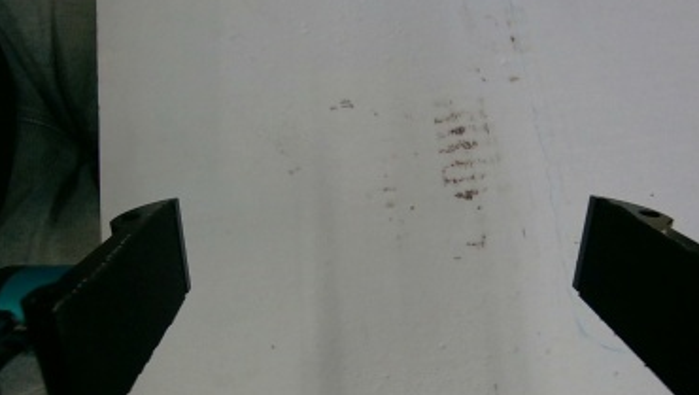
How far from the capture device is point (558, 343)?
278mm

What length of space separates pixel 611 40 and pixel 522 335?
23.1 cm

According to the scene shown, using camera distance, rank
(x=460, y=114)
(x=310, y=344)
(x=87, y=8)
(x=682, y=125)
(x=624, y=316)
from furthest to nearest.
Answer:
(x=87, y=8) → (x=682, y=125) → (x=460, y=114) → (x=310, y=344) → (x=624, y=316)

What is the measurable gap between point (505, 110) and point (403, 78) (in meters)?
0.077

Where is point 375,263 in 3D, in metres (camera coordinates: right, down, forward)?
(0.016, 0.043, 0.270)

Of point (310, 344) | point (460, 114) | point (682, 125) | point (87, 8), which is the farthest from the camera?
point (87, 8)

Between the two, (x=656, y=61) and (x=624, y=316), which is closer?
(x=624, y=316)

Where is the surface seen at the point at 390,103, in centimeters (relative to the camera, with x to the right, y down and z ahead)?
(2.8, -6.6, 28.5)

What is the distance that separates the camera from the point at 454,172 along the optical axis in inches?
11.21

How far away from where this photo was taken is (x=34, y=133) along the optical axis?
1.116 feet

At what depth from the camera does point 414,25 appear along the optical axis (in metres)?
0.295

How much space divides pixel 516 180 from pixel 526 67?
0.086 metres

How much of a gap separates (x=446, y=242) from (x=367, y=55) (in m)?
0.141

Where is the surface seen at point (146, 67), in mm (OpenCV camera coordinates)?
(-135, -87, 266)

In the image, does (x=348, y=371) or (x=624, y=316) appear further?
(x=348, y=371)

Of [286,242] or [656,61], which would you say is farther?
[656,61]

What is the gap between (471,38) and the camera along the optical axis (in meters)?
0.300

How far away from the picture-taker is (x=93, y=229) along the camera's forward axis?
327 millimetres

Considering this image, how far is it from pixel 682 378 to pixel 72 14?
452 mm

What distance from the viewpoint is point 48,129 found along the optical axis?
0.350 meters

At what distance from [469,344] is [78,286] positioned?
0.254 meters

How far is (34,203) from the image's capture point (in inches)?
12.80

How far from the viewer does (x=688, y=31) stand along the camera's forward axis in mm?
327
